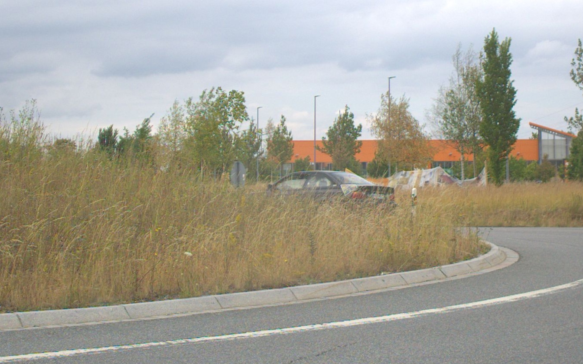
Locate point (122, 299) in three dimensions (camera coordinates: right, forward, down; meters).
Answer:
(-1.46, 12.88, 1.01)

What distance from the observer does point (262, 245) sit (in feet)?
50.1

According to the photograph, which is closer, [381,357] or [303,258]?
[381,357]

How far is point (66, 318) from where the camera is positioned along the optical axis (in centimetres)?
1185

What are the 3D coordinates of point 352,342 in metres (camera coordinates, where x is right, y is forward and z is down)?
(0.44, 10.81, 1.16)

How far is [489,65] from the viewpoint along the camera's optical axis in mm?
65883

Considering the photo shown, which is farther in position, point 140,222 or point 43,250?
point 140,222

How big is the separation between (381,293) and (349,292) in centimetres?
41

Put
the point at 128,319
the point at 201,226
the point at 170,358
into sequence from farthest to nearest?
the point at 201,226, the point at 128,319, the point at 170,358

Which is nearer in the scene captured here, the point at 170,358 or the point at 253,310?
the point at 170,358

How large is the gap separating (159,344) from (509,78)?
164ft

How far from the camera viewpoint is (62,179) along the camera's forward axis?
63.4ft

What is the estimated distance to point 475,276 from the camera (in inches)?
655

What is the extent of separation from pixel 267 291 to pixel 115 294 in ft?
5.05

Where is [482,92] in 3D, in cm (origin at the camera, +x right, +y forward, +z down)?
(854, 6639, -395)

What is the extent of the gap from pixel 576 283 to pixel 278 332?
17.9 ft

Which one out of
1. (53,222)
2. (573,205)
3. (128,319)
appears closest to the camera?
(128,319)

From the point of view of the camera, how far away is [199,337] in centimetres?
1111

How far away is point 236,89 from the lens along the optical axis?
7604cm

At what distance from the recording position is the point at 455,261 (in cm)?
1734

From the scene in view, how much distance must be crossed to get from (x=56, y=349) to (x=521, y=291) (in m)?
5.93

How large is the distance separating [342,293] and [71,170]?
6.69 m

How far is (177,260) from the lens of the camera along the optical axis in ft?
45.0
